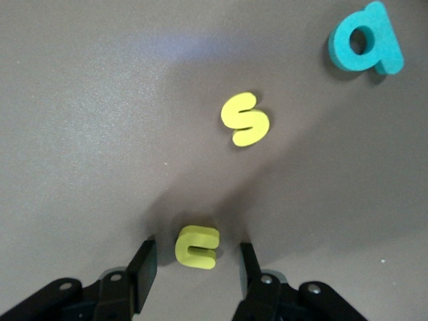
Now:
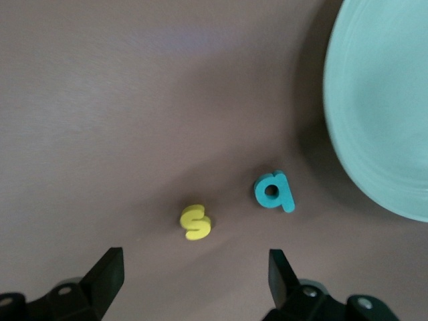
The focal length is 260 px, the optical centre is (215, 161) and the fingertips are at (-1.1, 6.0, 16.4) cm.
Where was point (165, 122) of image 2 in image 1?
out of view
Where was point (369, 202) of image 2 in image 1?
out of view
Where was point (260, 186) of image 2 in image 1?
[340, 33]
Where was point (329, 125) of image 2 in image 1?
out of view
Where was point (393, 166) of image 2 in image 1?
out of view
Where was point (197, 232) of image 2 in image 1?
[250, 131]
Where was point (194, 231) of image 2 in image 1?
[245, 130]
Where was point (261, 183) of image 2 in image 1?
[341, 28]
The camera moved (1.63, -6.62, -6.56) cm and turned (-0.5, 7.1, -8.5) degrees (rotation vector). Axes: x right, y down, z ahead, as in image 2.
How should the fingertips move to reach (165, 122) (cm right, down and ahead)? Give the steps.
Same point in image 1: out of view, so can't triangulate
Depth by eye ≈ 17.4 cm
Right of the camera = (x - centre x) · depth / focal length = (165 - 215) · 17.4 / 260 = -3.3 cm
Down from the camera = (y - centre y) · depth / focal length = (122 - 161) · 17.4 / 260 = -2.6 cm
Offset = (right, down, depth) - fingertips = (-3.3, -2.6, 17.4) - (-1.1, 6.0, 16.4) = (-2.2, -8.6, 1.0) cm
Between the fingers? no
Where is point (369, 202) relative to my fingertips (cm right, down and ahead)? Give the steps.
Same point in image 1: out of view, so can't triangulate
Depth by eye ≈ 19.7 cm
Right of the camera = (x - centre x) · depth / focal length = (369 - 215) · 19.7 / 260 = 11.7 cm
Down from the camera = (y - centre y) · depth / focal length = (202 - 161) · 19.7 / 260 = 3.1 cm
Offset = (right, down, depth) - fingertips = (11.7, 3.1, 19.7) - (-1.1, 6.0, 16.4) = (12.8, -2.9, 3.3) cm
Between the fingers? no
